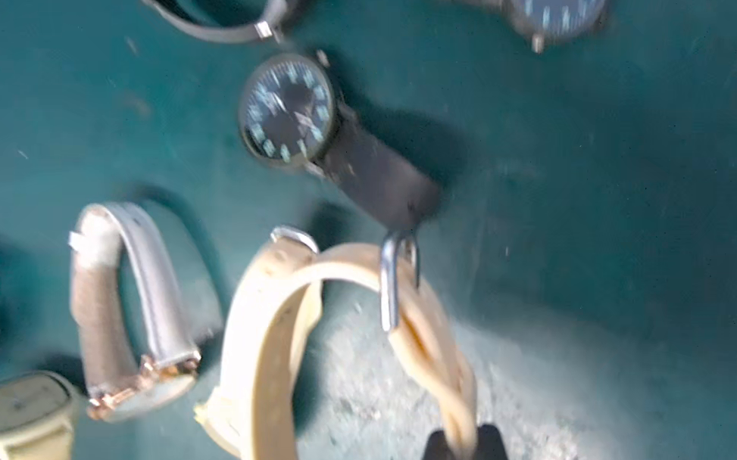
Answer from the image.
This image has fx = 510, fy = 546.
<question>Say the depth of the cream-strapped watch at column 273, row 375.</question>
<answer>11 centimetres.</answer>
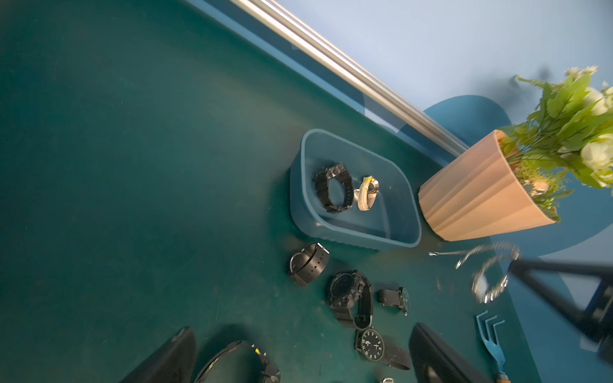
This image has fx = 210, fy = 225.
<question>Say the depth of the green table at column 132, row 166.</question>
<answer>24 centimetres.</answer>
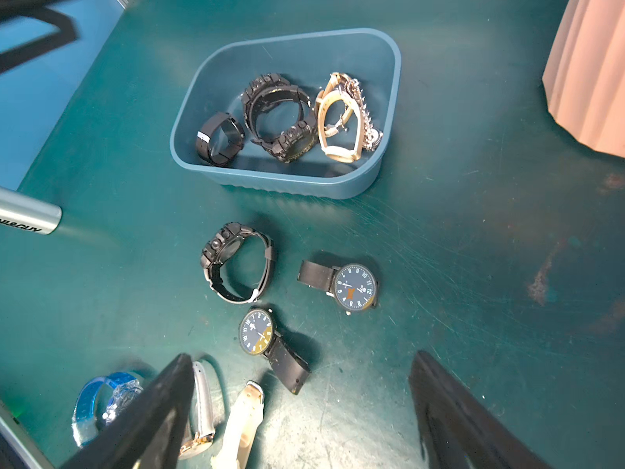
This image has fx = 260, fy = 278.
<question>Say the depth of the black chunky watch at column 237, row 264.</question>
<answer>30 centimetres.</answer>
